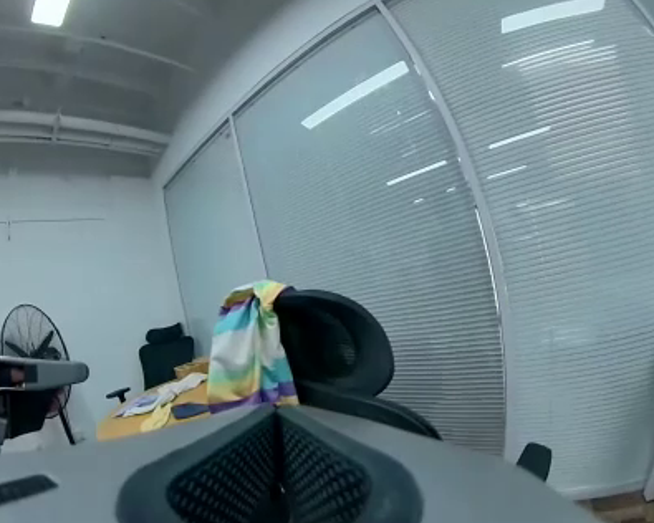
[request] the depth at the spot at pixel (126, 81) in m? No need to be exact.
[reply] The distance from the camera to the spot at pixel (126, 81) is 1.5 m.
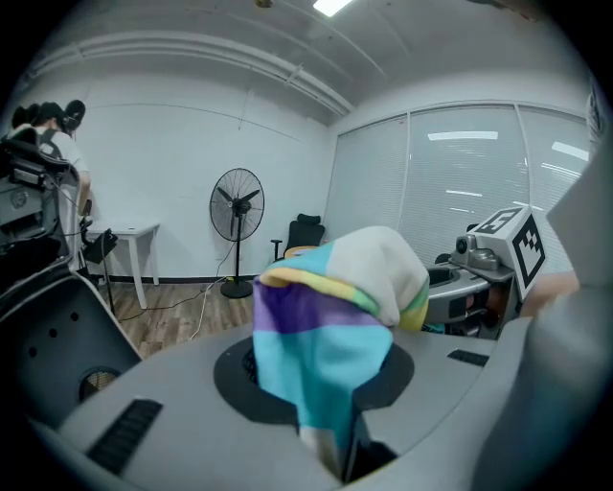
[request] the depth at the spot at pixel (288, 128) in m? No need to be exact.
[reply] The distance from the camera to the spot at pixel (288, 128) is 1.7 m.
